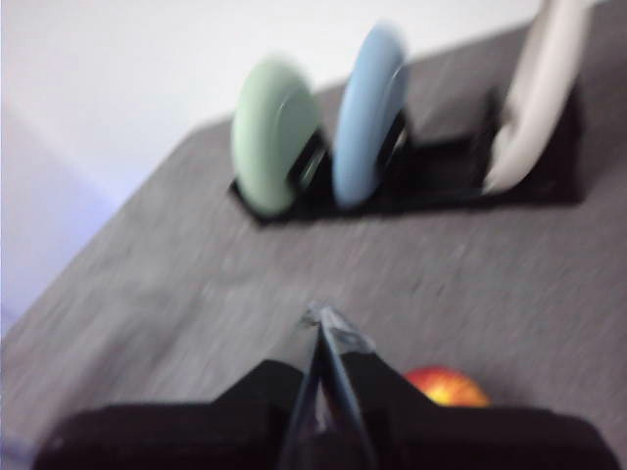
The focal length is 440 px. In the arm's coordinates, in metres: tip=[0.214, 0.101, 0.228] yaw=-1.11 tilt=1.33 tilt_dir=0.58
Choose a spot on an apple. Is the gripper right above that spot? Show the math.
Apple: pixel (446, 384)
Where the gripper would land: below the picture
Gap right in the picture ~ 0.013 m
Gap up in the picture ~ 0.074 m
Picture right, in the arm's axes = (cos(yaw), sin(yaw)) = (cos(-1.11), sin(-1.11)) = (0.445, -0.896)
Picture up, in the arm's axes = (-sin(yaw), cos(yaw)) = (0.896, 0.445)
Move = gap right * picture right + gap up * picture up = 0.013 * (0.445, -0.896) + 0.074 * (0.896, 0.445) = (0.072, 0.021) m
Target = tip + move = (0.214, 0.101) + (0.072, 0.021) = (0.286, 0.122) m
Distance to move = sqrt(0.072**2 + 0.021**2) = 0.075 m
Lined up (within 0.02 m)? 0.075 >= 0.02, so no
